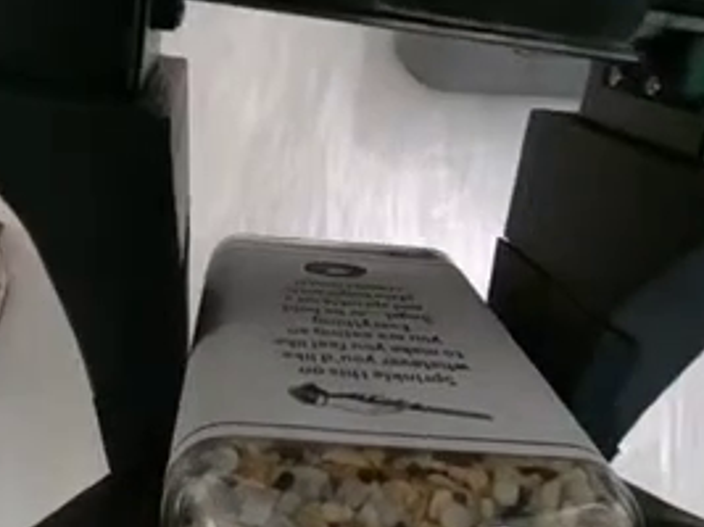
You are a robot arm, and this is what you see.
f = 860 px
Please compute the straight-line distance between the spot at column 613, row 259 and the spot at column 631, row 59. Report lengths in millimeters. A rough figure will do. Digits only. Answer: 24
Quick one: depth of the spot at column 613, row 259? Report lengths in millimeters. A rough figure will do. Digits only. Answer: 110
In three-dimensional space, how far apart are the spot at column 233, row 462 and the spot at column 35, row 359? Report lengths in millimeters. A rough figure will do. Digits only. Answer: 293
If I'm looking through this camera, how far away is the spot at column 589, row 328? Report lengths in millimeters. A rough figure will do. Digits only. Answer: 111
